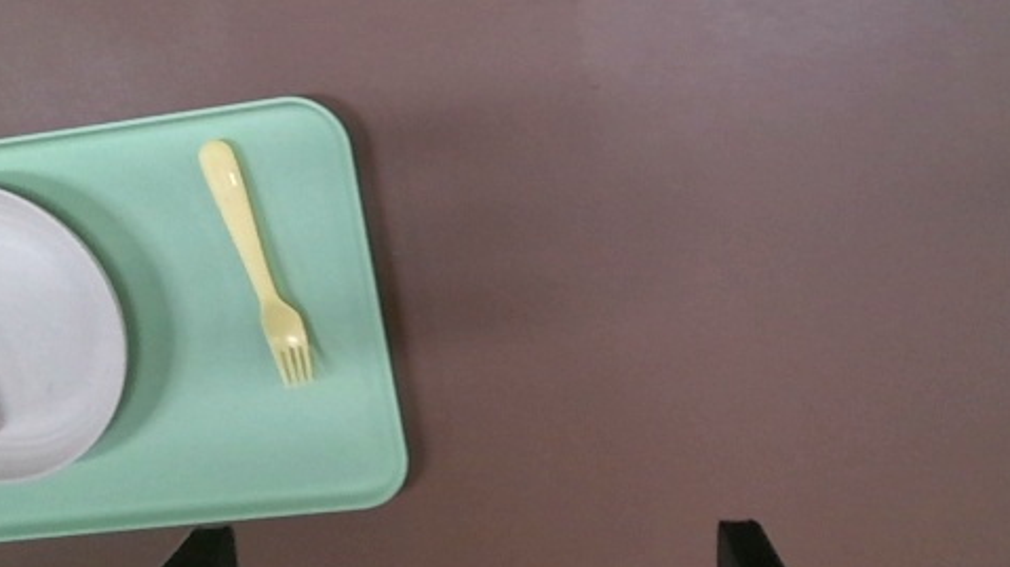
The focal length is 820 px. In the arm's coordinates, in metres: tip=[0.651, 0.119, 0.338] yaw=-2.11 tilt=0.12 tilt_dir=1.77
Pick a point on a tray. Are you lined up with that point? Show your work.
Tray: pixel (211, 443)
Going straight down, the gripper lands at: (559, 226)
Offset right in the image ~ -0.229 m
Offset up in the image ~ -0.147 m
Image right, in the arm's axes = (cos(yaw), sin(yaw)) = (cos(-2.11), sin(-2.11)) = (-0.513, -0.858)
Image up, in the arm's axes = (-sin(yaw), cos(yaw)) = (0.858, -0.513)
Move = offset right * image right + offset up * image up = -0.229 * (-0.513, -0.858) + (-0.147) * (0.858, -0.513) = (-0.009, 0.272) m
Goal = tip + move = (0.651, 0.119) + (-0.009, 0.272) = (0.642, 0.391) m
Distance to move = sqrt((-0.009)**2 + 0.272**2) = 0.272 m
Lined up (within 0.02 m)? 0.272 >= 0.02, so no
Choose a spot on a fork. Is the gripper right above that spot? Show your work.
Fork: pixel (281, 319)
Going straight down, the gripper lands at: (559, 226)
Offset right in the image ~ -0.174 m
Offset up in the image ~ -0.060 m
Image right, in the arm's axes = (cos(yaw), sin(yaw)) = (cos(-2.11), sin(-2.11)) = (-0.513, -0.858)
Image up, in the arm's axes = (-sin(yaw), cos(yaw)) = (0.858, -0.513)
Move = offset right * image right + offset up * image up = -0.174 * (-0.513, -0.858) + (-0.060) * (0.858, -0.513) = (0.038, 0.180) m
Goal = tip + move = (0.651, 0.119) + (0.038, 0.180) = (0.689, 0.299) m
Distance to move = sqrt(0.038**2 + 0.180**2) = 0.184 m
Lined up (within 0.02 m)? 0.184 >= 0.02, so no
